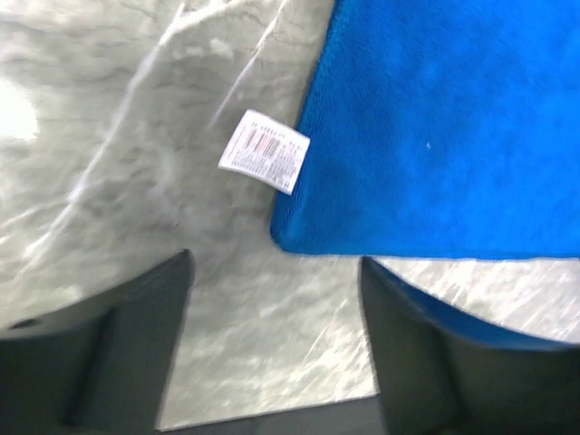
**Question:** how far the small white barcode label at (264,150) from pixel (151,54)
Answer in centimetres. Reply in plain English.
**Answer:** I get 5.6 cm.

**Question:** How far apart are pixel (437,275) and pixel (421,338) in real space, point to point, in centimetres? Reply in plain English.
**Answer:** Straight line: 19.3 cm.

**Question:** Depth of the small white barcode label at (264,150) from the viewer, in centimetres? Reply in plain English.
**Answer:** Its depth is about 15.4 cm.

**Question:** how far away is pixel (165,71) from the camera in this shot
Answer in centimetres. Reply in plain English.
**Answer:** Approximately 12.6 cm.

**Question:** I'd like the distance from the camera to pixel (202,411). Answer in centimetres. Reply in plain English.
**Answer:** I'd estimate 22.3 cm.

**Question:** Let me know the depth of pixel (324,391). Answer in centimetres. Reply in plain English.
**Answer:** Pixel (324,391) sits about 26.8 cm away.

